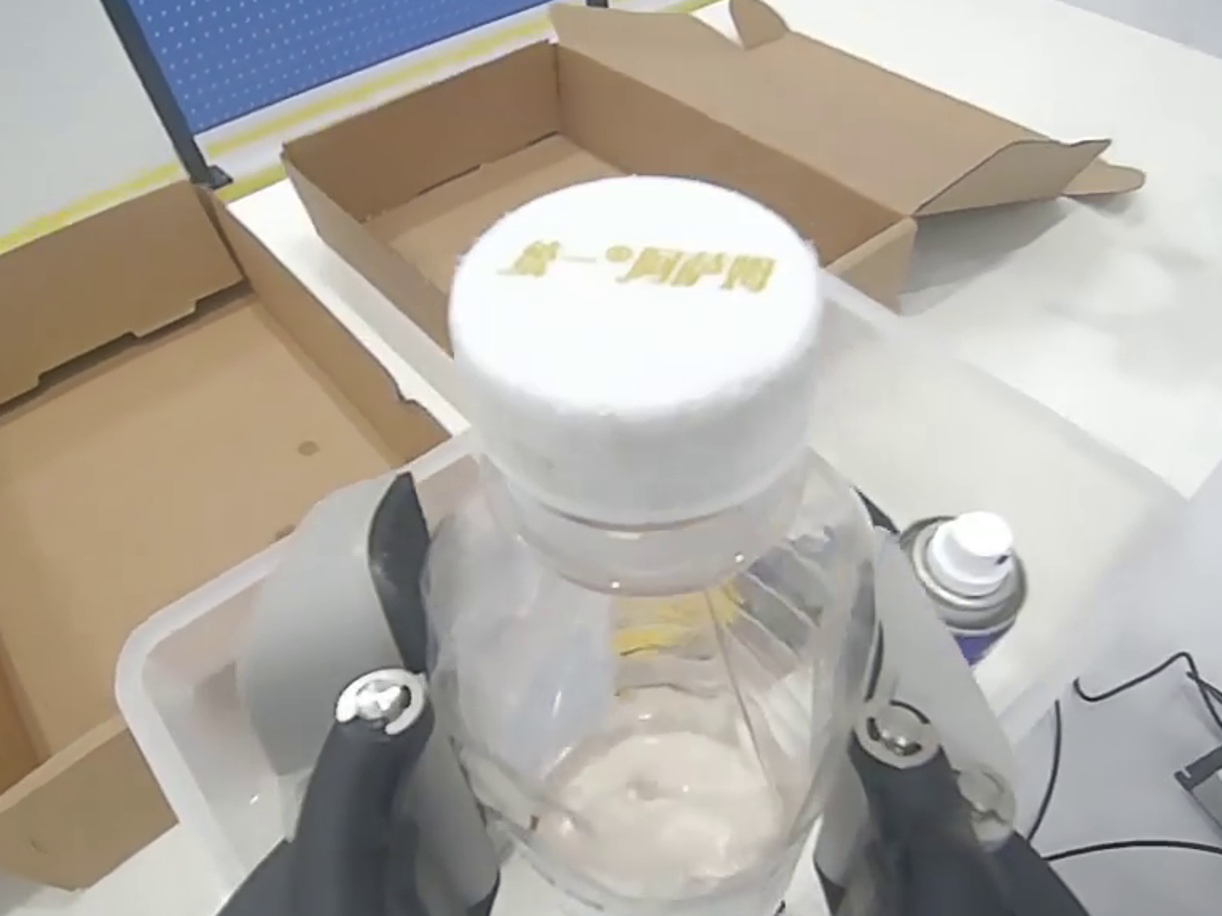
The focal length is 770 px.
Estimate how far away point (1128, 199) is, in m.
0.519
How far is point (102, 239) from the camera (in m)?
0.419
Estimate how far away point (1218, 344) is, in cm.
43.1
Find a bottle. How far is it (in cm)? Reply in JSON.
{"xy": [618, 414], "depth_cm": 7.0}
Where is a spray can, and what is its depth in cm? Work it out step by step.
Position in the image: (966, 559)
Edge pixels: (942, 517), (1008, 628)
Size in pixels = sqrt((1008 - 942)^2 + (628 - 517)^2) = 129 px
Real size ≈ 3.8 cm
Depth = focal length * real size / size in pixels = 770 * 3.8 / 129 = 22.7 cm
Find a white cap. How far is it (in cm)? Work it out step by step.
Position in the image: (633, 327)
Edge pixels: (454, 352), (811, 352)
Size in pixels = 811 - 454 = 357 px
Real size ≈ 3.5 cm
Depth = focal length * real size / size in pixels = 770 * 3.5 / 357 = 7.5 cm
